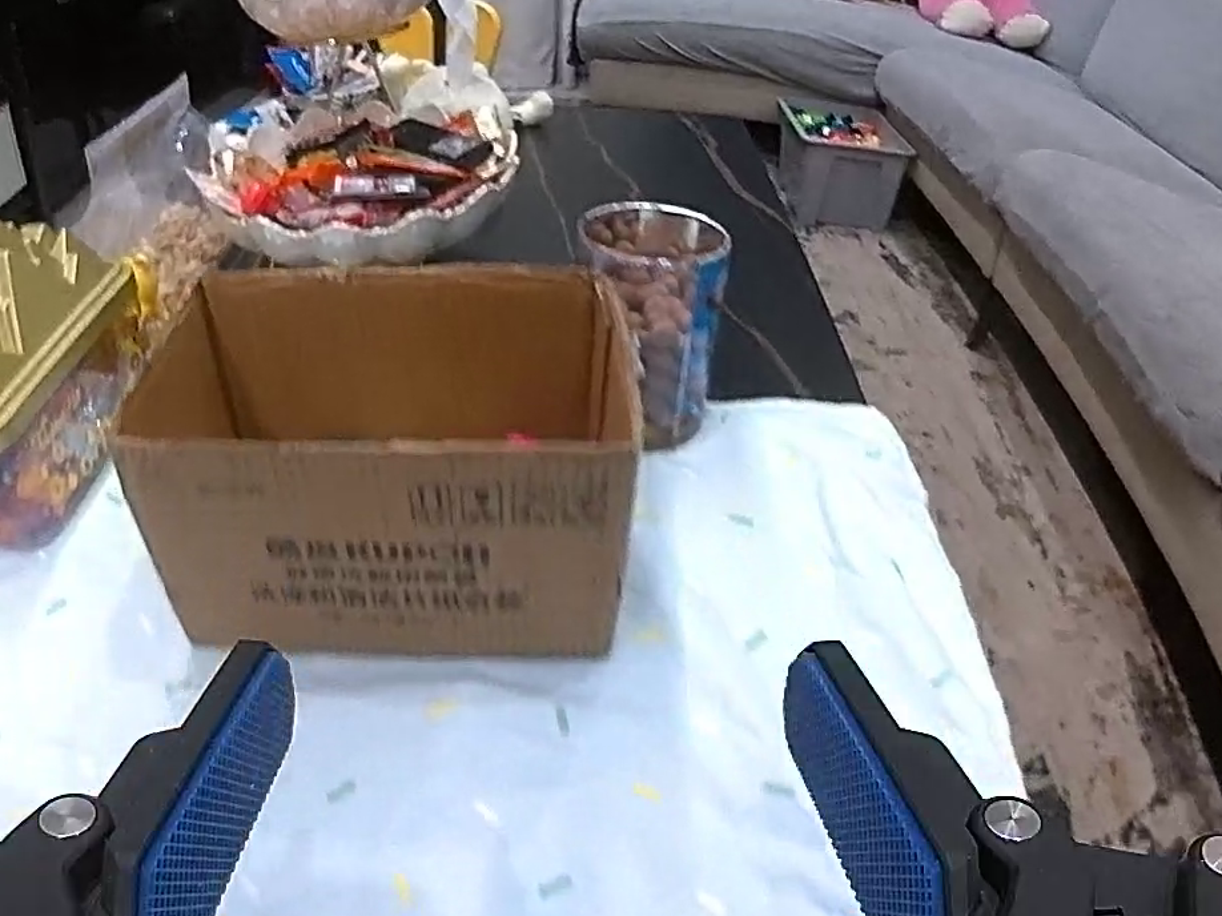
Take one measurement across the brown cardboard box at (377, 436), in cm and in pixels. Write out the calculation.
Physical size: about 20.2 cm
Opposite edges: (375, 651), (379, 269)
Size in pixels = sqrt((379 - 375)^2 + (651 - 269)^2) = 382 px
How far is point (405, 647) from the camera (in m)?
0.409
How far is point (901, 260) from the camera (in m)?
1.637
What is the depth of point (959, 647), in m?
0.418
